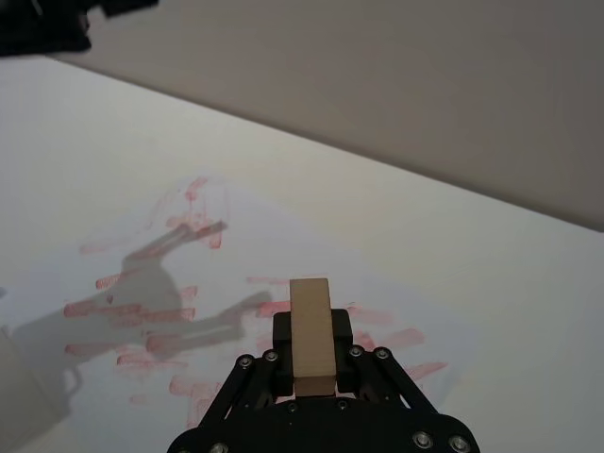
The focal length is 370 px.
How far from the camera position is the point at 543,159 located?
30.0 centimetres

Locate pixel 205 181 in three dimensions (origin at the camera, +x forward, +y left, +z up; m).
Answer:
(0.359, 0.092, 0.044)

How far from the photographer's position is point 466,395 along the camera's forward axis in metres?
0.22

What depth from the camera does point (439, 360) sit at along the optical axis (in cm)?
23.6

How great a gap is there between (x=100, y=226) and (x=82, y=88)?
0.28 metres

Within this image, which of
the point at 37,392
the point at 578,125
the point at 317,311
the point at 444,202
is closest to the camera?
the point at 317,311

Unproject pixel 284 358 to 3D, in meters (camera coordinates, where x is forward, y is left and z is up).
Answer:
(0.147, 0.006, -0.052)

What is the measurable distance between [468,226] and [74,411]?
12.23 inches

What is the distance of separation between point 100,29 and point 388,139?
417mm

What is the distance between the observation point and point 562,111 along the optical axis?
0.888 ft

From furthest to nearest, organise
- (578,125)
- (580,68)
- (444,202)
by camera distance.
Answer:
(444,202)
(578,125)
(580,68)

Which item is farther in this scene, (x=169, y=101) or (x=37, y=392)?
(x=169, y=101)

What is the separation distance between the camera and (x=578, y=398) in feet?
0.72

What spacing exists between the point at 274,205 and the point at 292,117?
13.2 cm

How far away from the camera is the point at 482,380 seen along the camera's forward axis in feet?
0.74

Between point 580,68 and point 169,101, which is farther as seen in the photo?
point 169,101

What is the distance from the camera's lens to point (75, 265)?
290mm

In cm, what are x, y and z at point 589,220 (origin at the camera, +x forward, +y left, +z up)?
(31.0, -24.3, 0.5)

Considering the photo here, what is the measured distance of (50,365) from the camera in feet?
0.77

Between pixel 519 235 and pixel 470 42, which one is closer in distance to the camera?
pixel 470 42

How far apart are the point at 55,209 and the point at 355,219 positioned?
272 millimetres

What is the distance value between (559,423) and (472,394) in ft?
0.15

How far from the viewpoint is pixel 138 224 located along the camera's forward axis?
32.0cm
